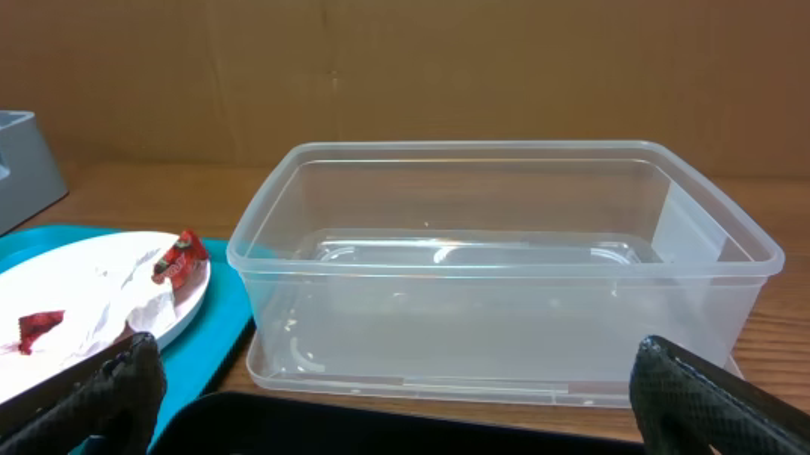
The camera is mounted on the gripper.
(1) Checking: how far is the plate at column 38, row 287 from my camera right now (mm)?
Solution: The distance from the camera to the plate at column 38, row 287 is 411 mm.
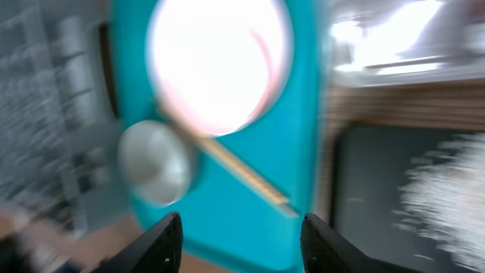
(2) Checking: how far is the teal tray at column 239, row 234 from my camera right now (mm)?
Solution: The distance from the camera to the teal tray is 345 mm.
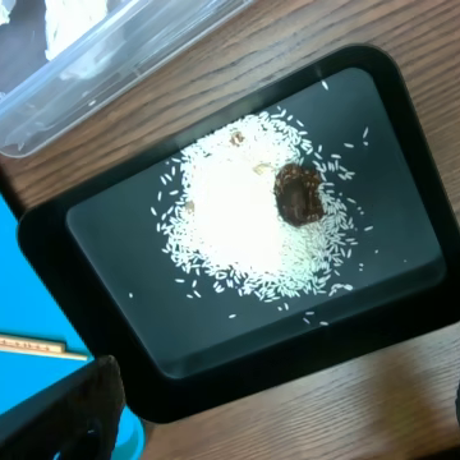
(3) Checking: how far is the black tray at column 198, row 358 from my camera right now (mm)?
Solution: The distance from the camera to the black tray at column 198, row 358 is 345 mm.
